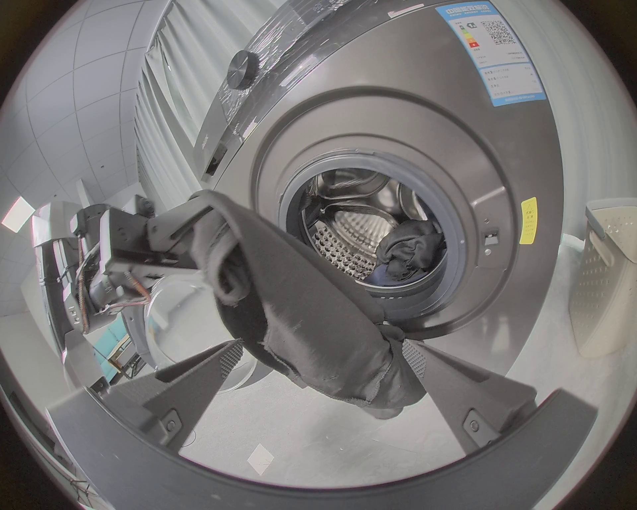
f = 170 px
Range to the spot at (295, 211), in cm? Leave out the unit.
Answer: 32.8
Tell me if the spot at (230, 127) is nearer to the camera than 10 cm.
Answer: no
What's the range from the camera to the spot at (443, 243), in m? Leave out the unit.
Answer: 0.347
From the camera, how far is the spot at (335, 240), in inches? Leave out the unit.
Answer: 25.6
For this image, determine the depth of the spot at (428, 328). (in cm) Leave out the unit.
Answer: 28.8
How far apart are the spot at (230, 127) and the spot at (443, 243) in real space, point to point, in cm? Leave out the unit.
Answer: 48.9
